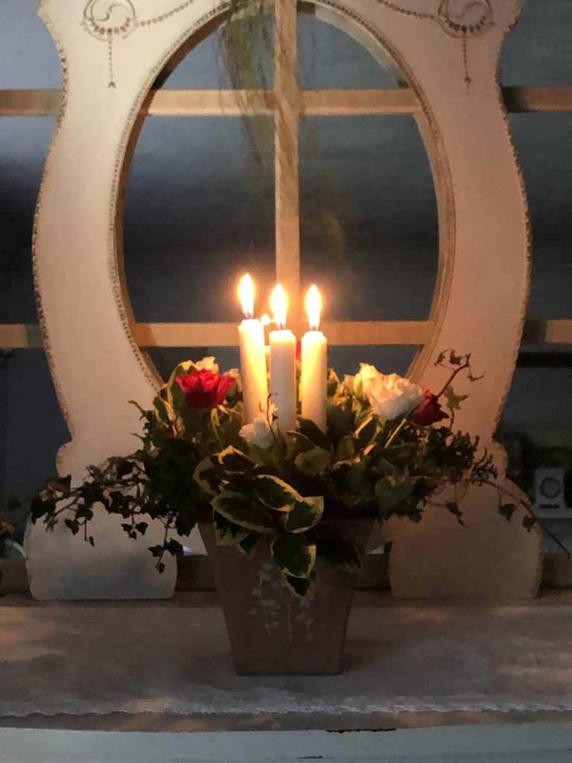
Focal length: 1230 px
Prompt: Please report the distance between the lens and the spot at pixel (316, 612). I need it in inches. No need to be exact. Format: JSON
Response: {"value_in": 43}

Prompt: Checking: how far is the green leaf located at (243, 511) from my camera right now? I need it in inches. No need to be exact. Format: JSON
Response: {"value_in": 41}

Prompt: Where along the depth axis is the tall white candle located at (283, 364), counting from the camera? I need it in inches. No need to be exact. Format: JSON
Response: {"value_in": 44}

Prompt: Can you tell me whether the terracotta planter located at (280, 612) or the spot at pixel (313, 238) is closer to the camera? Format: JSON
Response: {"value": "terracotta planter located at (280, 612)"}

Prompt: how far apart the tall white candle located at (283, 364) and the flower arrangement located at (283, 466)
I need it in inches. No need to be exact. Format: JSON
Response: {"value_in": 4}

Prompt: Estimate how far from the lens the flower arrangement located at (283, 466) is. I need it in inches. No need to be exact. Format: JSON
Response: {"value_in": 43}

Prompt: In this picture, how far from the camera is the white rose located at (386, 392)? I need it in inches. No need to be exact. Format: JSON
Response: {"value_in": 43}

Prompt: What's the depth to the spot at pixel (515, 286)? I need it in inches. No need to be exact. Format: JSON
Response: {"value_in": 56}

